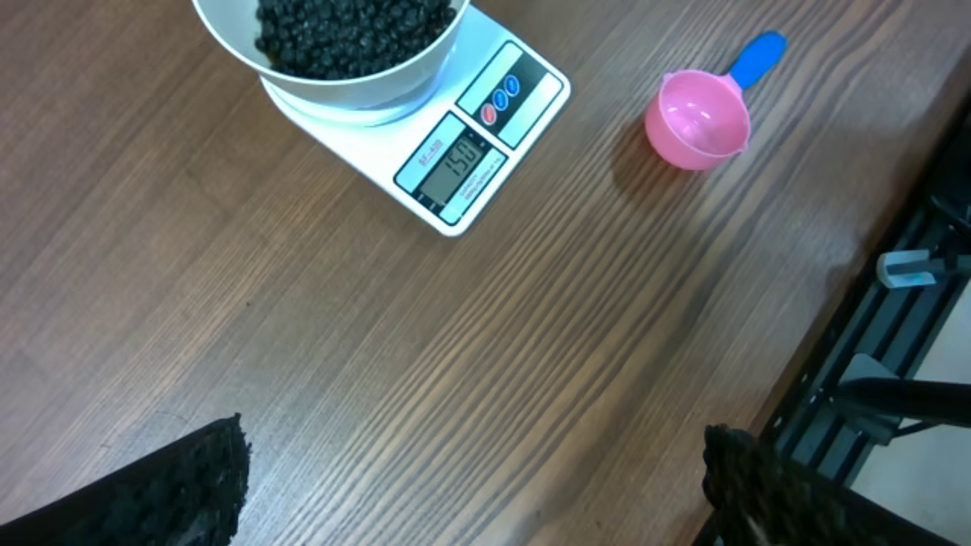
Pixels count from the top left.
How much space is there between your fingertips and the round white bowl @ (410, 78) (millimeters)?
252 millimeters
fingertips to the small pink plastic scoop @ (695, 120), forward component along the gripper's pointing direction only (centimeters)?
31.8 centimeters
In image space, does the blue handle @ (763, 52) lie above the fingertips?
yes
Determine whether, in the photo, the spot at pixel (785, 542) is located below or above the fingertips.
below
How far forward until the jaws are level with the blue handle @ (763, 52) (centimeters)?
33.6 centimeters
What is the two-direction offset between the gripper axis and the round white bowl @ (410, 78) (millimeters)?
left 45 millimeters, up 48 millimeters
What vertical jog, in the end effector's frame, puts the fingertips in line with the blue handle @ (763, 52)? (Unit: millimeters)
up 61 millimeters
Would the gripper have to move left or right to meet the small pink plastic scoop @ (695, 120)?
right
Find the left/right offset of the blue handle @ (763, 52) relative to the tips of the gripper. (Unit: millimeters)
right 210 millimeters
